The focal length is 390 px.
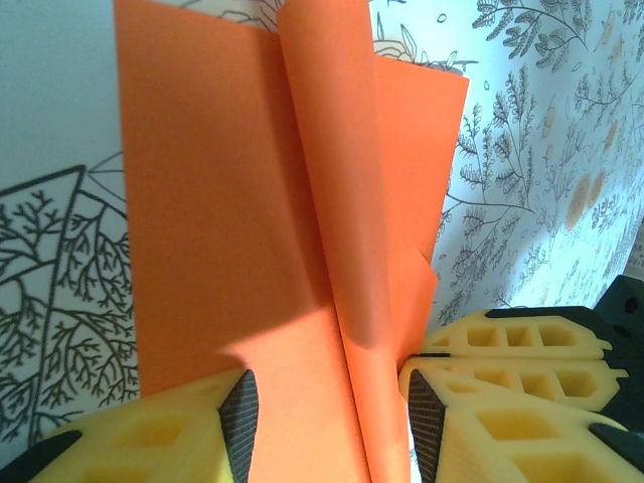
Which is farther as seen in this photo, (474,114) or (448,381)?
(474,114)

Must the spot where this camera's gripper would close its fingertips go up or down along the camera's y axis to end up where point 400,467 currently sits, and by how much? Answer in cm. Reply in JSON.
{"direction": "down", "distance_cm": 4.9}

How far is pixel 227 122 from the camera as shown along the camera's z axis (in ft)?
0.23

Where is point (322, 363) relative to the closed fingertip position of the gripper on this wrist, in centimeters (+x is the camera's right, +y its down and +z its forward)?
(-0.3, 0.0, 1.6)

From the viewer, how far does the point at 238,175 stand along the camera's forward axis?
0.07 m

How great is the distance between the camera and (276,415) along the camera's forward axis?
0.10 metres

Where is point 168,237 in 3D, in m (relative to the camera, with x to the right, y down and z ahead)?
(-0.028, -0.001, 0.069)

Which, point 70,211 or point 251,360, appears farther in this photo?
point 251,360

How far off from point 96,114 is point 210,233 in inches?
1.09

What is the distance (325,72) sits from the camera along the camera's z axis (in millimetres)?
69

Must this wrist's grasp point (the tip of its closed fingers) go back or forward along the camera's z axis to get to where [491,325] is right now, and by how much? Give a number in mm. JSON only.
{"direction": "forward", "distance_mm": 50}

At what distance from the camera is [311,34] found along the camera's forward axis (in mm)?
66

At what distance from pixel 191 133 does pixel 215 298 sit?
0.03 metres

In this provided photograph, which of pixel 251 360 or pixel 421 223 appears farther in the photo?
pixel 421 223

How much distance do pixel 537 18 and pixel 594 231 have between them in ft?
0.81

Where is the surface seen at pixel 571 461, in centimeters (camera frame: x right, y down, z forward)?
(3.6, 3.2, 5.6)

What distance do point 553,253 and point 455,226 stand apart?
150 mm

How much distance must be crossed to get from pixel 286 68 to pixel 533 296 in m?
0.24

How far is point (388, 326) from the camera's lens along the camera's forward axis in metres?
0.11

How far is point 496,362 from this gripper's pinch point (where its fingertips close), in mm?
65

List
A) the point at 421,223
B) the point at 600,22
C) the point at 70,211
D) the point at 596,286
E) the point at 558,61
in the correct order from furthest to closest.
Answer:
the point at 596,286 → the point at 600,22 → the point at 558,61 → the point at 421,223 → the point at 70,211

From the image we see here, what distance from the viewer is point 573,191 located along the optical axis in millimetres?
241

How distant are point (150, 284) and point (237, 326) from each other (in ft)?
0.07

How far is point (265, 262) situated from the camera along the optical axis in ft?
0.28

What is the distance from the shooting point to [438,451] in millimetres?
72

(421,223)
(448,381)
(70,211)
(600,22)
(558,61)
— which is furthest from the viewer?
(600,22)

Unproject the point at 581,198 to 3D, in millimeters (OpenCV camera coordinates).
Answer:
(171, -29, 260)
